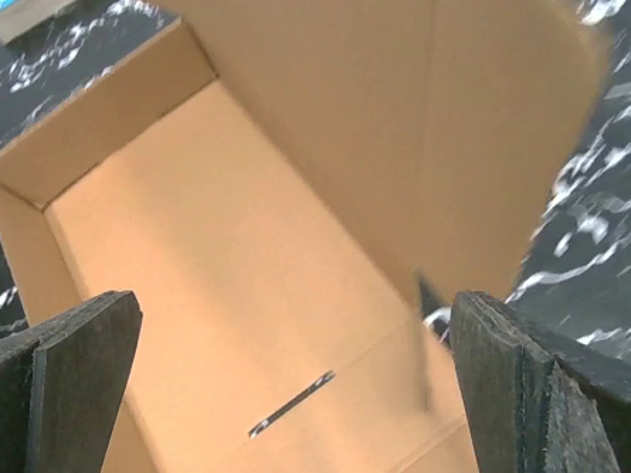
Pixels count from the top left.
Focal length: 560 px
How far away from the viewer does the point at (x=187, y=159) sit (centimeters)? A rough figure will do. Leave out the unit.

44

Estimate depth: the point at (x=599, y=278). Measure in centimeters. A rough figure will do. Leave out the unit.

30

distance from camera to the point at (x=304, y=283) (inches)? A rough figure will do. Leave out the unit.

14

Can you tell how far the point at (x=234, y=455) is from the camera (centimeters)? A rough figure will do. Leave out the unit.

32

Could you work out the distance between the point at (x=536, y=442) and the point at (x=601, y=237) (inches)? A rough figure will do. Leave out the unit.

10

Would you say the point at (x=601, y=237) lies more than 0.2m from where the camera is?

Yes

